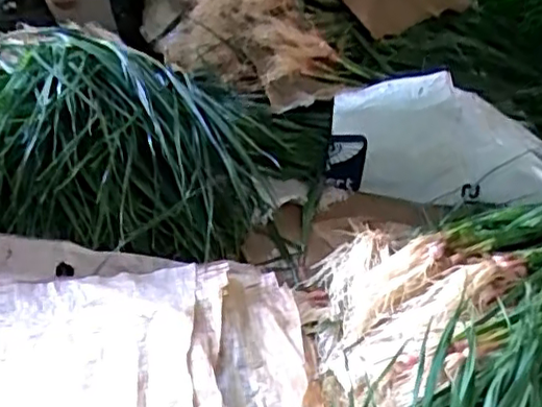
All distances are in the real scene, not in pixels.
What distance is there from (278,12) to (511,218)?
809mm

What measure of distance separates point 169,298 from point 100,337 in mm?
102

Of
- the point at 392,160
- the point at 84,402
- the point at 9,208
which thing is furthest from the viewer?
the point at 392,160

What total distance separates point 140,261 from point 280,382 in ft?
0.98

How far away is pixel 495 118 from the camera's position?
4.403 feet

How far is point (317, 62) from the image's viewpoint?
1.36 meters

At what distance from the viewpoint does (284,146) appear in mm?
1293

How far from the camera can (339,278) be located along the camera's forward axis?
86.6 cm

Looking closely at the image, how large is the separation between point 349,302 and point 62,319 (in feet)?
1.23

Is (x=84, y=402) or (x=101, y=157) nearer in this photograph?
(x=84, y=402)

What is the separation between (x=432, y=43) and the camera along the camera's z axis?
1.47 m

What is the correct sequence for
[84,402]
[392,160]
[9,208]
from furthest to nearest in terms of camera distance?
[392,160] → [9,208] → [84,402]

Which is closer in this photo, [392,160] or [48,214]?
[48,214]

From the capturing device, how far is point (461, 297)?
703 mm

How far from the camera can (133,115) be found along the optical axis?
1.04m

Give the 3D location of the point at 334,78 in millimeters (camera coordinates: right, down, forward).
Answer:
(127, -252, 1350)

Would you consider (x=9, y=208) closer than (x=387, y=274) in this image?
No

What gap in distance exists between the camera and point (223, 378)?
30.69 inches

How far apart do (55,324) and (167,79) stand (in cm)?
61.7

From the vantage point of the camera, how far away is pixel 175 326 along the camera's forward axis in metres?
0.81

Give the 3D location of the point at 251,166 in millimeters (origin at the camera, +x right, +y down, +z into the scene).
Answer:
(-39, -74, 1322)

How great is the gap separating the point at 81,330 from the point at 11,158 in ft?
1.06

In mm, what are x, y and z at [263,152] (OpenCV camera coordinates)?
(-15, -98, 1289)
